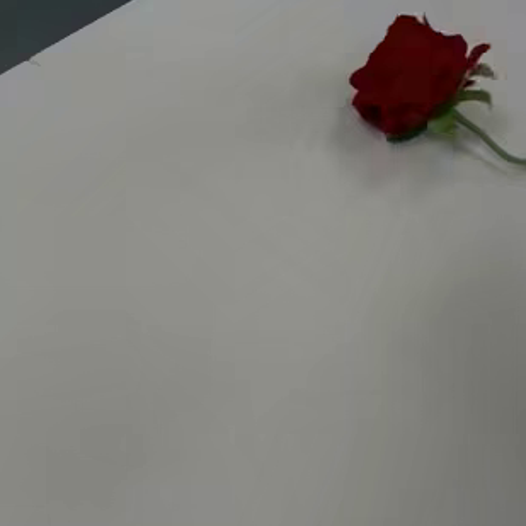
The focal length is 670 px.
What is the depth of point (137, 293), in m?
0.405
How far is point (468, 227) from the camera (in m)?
0.437
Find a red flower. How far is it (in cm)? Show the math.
Position in the image: (412, 70)
Endpoints: (379, 45), (450, 101)
Size in pixels = √((450 - 379)² + (101 - 45)²) = 90 px
Actual size ≈ 6.1 cm
Depth = focal length × actual size / size in pixels = 670 × 6.1 / 90 = 45.4 cm
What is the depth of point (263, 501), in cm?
34.4
